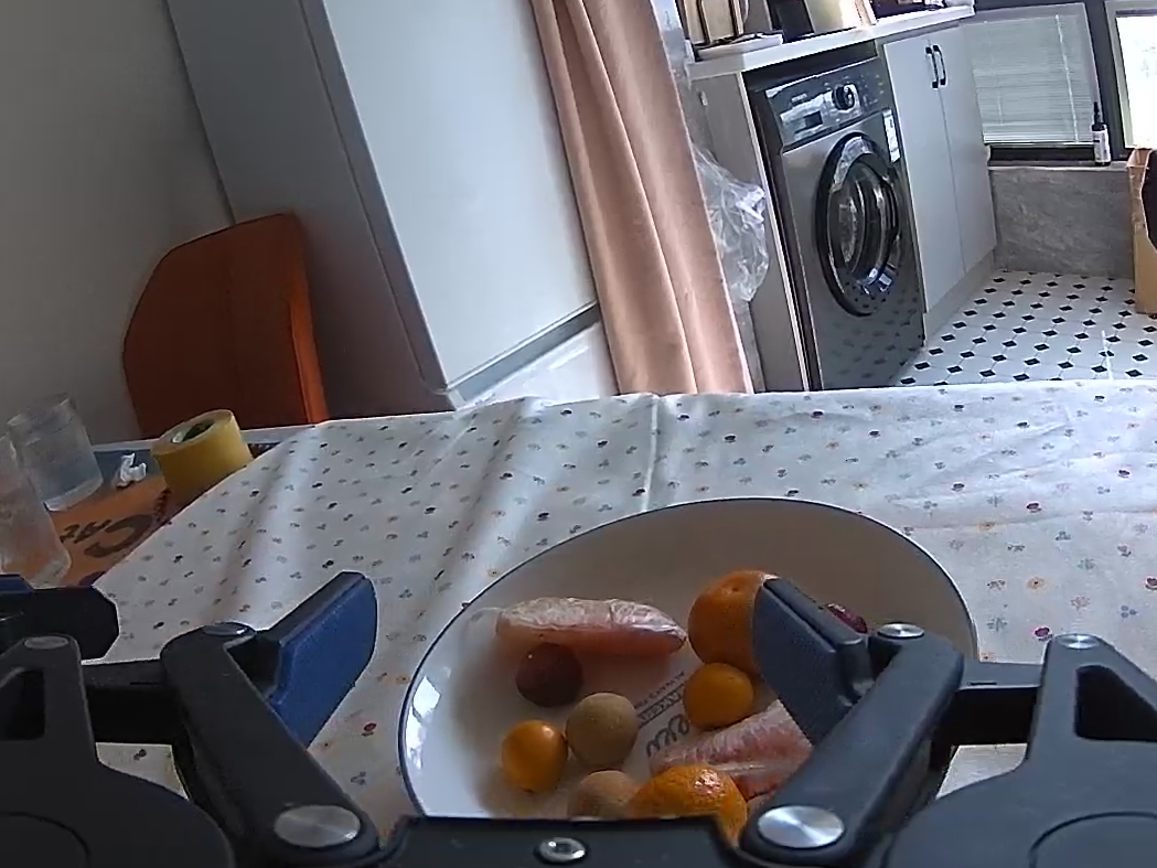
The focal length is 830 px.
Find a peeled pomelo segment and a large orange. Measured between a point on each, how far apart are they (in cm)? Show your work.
Peeled pomelo segment: pixel (593, 627), depth ~ 32.1 cm
Large orange: pixel (722, 607), depth ~ 29.8 cm
Gap in the image plane ~ 4.9 cm
Depth gap = 32.1 - 29.8 = 2.3 cm
Total distance = sqrt(gap in the image plane**2 + depth gap**2) = sqrt(4.9**2 + 2.3**2) = 5.4 cm
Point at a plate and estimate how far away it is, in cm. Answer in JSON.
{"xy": [661, 557], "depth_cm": 35.9}
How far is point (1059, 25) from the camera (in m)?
2.125
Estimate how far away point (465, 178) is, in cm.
117.3
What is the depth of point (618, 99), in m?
1.279
